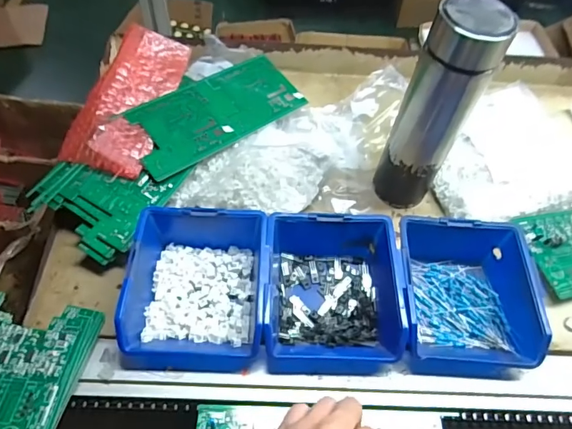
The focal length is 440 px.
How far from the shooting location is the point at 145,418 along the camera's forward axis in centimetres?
45.2

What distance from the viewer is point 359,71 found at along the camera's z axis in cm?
62.3

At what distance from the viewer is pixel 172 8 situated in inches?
60.76

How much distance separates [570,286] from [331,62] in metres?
0.403

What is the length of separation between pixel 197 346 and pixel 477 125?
1.349 ft

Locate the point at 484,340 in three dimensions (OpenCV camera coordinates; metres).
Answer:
(0.186, 0.118, 0.412)

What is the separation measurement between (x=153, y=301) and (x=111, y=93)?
0.779 feet

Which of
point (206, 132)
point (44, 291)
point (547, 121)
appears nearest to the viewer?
point (44, 291)

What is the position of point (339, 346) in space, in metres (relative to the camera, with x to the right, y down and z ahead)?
(0.048, 0.118, 0.396)

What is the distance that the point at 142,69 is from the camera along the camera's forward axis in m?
0.511

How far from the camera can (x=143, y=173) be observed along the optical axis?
1.529ft

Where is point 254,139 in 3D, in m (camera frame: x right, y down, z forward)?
(-0.037, -0.087, 0.512)

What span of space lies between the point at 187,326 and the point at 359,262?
0.183 meters

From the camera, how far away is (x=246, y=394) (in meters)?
0.376

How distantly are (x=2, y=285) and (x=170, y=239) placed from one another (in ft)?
0.736

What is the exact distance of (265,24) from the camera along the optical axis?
1.293 m

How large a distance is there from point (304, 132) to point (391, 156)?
12.6cm

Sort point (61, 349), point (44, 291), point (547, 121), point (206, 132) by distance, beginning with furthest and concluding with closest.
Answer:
point (547, 121) → point (206, 132) → point (44, 291) → point (61, 349)

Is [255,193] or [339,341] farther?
[255,193]

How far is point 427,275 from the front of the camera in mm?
456

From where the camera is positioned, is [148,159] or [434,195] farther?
[434,195]

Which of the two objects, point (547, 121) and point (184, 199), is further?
point (547, 121)

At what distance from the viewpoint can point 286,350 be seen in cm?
39.7
